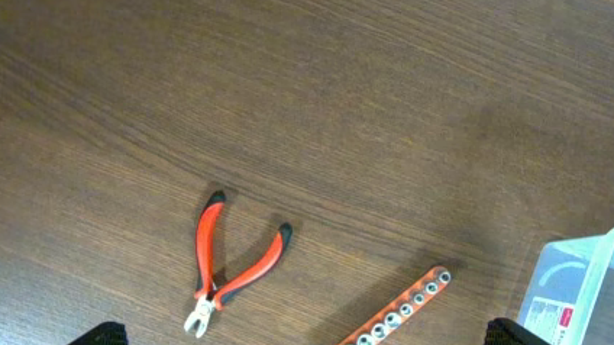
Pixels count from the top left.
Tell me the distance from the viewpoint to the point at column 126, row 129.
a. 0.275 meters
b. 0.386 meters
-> b
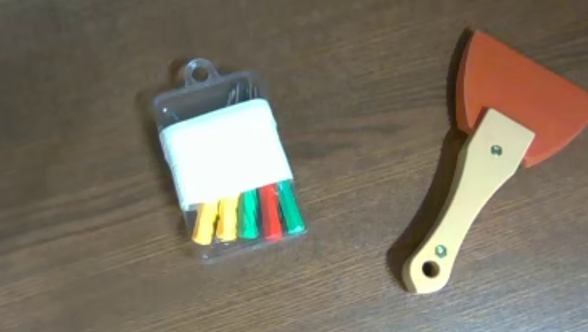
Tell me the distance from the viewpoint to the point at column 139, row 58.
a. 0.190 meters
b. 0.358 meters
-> b
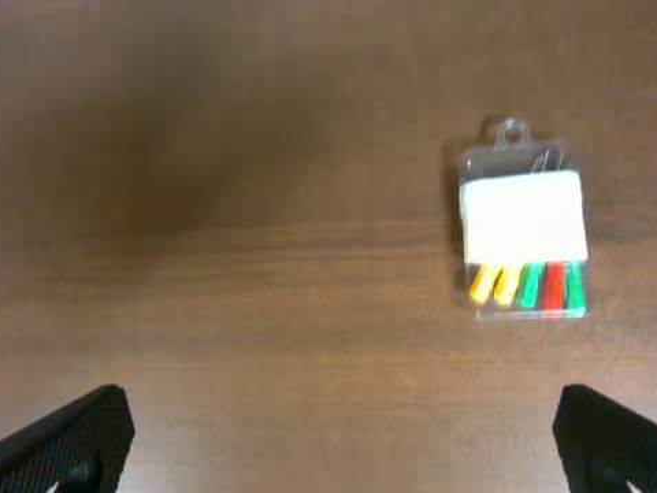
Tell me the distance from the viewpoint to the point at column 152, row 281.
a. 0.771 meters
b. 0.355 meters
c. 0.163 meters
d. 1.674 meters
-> b
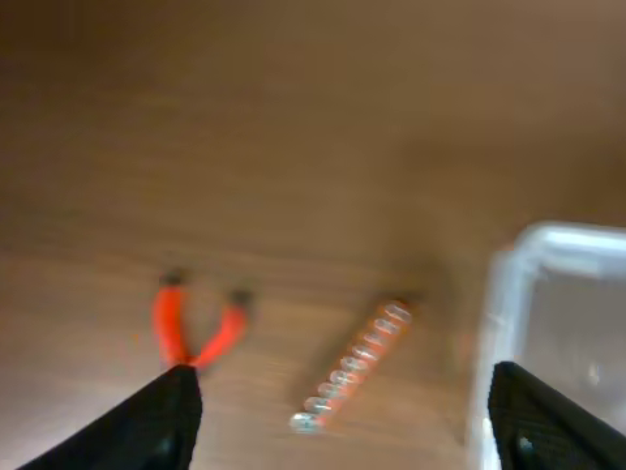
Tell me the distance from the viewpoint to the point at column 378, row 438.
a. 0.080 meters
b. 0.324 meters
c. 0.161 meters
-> b
